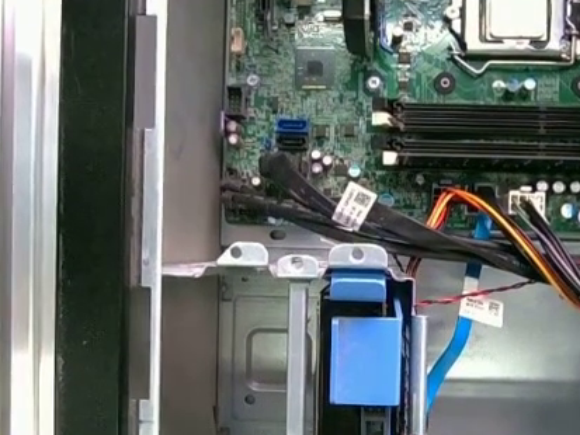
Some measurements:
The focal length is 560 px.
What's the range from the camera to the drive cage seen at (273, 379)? 318mm
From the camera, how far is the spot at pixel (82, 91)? 159mm
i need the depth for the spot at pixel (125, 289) 156mm
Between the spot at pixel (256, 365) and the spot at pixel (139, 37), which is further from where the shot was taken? The spot at pixel (256, 365)
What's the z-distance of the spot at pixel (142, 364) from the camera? 159mm
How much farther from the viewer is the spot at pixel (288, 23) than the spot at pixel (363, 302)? 149mm
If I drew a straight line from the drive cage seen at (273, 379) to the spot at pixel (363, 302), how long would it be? 172mm
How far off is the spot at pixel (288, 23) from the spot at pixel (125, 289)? 205mm
